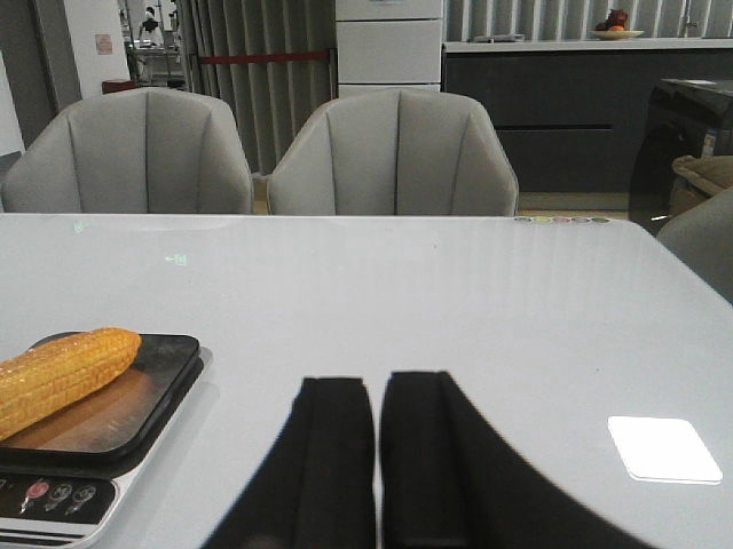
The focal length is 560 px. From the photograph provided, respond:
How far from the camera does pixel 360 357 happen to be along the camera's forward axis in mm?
505

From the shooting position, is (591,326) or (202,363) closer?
(202,363)

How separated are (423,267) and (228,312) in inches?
9.59

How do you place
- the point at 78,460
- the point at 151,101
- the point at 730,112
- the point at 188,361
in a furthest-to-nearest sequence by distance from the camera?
the point at 730,112 → the point at 151,101 → the point at 188,361 → the point at 78,460

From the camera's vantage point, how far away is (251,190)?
1.102 metres

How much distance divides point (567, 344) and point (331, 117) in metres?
0.784

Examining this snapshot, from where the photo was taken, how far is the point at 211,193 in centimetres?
114.2

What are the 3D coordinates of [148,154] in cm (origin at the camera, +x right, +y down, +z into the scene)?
(-45.9, -22.7, 121.3)

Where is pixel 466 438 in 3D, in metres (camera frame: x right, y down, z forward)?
(0.015, 0.026, 0.082)

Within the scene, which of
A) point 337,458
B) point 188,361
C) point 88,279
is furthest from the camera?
point 88,279

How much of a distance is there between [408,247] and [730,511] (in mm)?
481

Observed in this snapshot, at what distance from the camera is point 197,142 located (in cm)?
116.5

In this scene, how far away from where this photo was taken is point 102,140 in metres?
1.185

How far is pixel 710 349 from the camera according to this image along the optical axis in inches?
19.96

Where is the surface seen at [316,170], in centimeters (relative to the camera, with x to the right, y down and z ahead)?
(-9.4, -18.3, 114.0)

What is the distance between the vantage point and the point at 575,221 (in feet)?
2.762

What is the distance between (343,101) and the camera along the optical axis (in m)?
1.179

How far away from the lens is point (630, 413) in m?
0.425

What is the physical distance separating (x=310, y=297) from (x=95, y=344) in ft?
0.858

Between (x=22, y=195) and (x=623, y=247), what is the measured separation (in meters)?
1.072

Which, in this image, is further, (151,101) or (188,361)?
(151,101)

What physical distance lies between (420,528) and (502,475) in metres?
0.013

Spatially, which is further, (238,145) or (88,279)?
(238,145)
